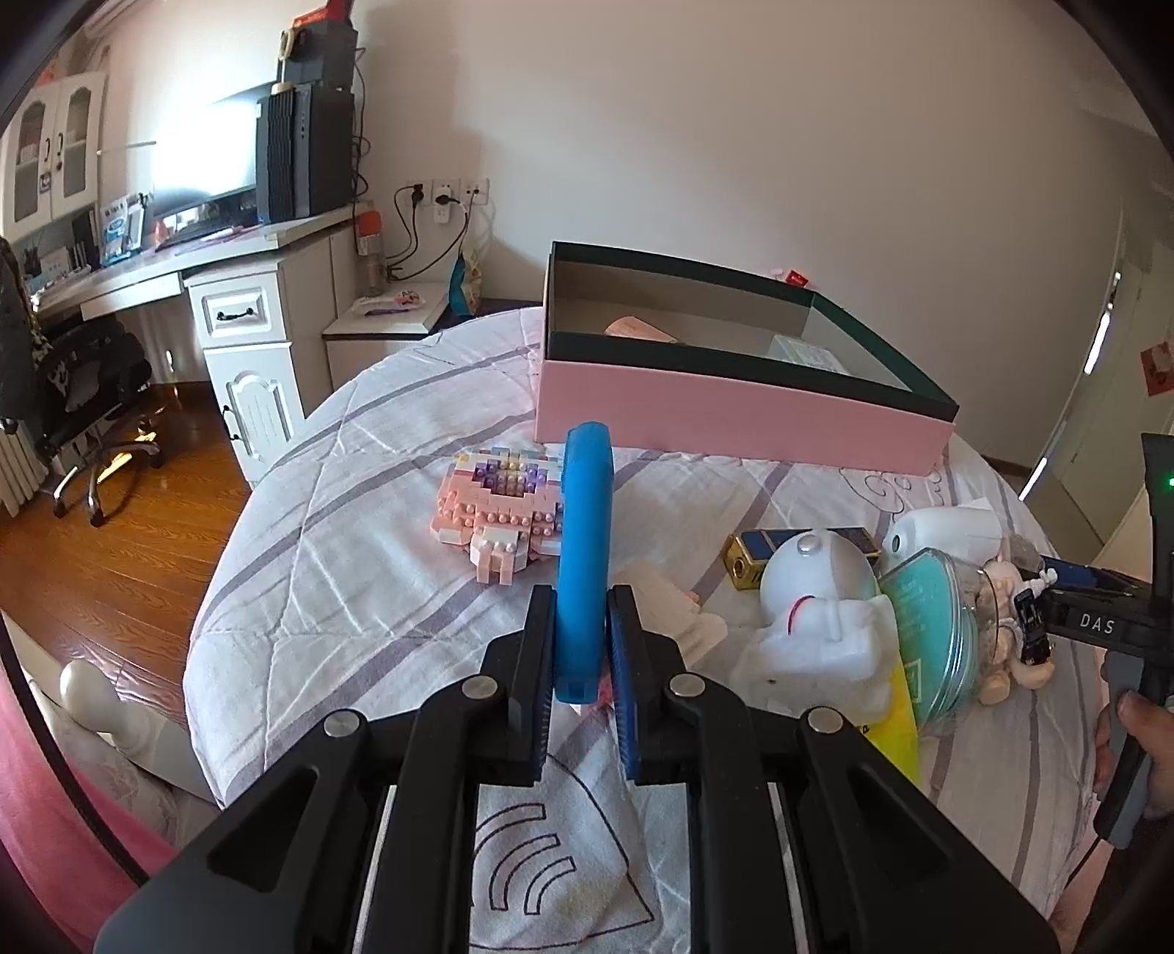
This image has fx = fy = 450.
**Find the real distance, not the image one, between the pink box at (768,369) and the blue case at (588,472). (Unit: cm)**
14.3

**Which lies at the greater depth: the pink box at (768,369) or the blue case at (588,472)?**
pink box

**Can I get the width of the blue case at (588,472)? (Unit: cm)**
1.2

